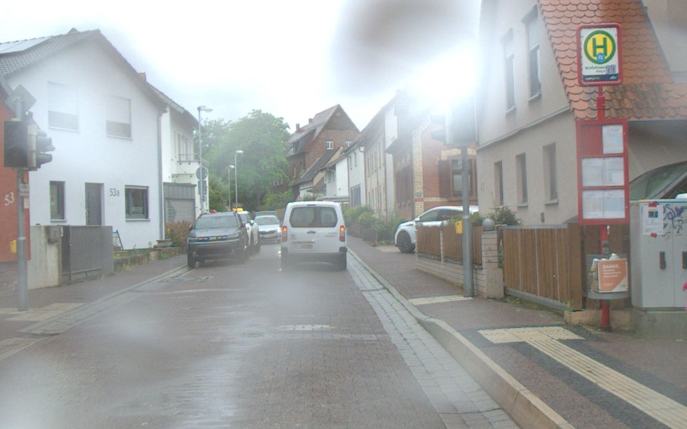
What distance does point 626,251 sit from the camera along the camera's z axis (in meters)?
9.28

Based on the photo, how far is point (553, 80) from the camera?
15495 mm

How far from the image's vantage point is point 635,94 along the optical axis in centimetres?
1347

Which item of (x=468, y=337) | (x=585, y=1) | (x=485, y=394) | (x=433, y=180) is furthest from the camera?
(x=433, y=180)

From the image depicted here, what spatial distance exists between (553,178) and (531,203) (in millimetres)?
1207

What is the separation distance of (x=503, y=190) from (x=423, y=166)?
17572 mm

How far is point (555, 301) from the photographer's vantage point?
11.0 m

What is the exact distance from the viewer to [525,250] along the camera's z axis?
40.5 ft

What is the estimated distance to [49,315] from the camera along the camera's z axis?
13835 mm

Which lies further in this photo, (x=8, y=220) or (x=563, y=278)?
(x=8, y=220)

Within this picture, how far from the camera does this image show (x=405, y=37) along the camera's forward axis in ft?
46.1

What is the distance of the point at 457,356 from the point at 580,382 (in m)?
2.37

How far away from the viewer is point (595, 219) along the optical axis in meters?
9.14

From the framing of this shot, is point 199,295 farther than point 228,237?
No

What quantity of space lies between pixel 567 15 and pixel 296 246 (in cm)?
1004

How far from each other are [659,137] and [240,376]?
8442 mm

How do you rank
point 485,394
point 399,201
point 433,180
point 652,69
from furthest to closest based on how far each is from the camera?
point 399,201 > point 433,180 > point 652,69 > point 485,394

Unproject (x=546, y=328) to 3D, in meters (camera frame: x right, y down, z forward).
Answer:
(2.15, 1.16, 9.15)

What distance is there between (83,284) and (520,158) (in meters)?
10.7

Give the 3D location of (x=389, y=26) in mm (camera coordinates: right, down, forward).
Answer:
(758, -2962, 14129)

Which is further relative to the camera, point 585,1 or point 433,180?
point 433,180

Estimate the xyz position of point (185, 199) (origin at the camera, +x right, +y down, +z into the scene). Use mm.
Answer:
(-8963, -815, 48407)

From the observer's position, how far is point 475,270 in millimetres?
14030
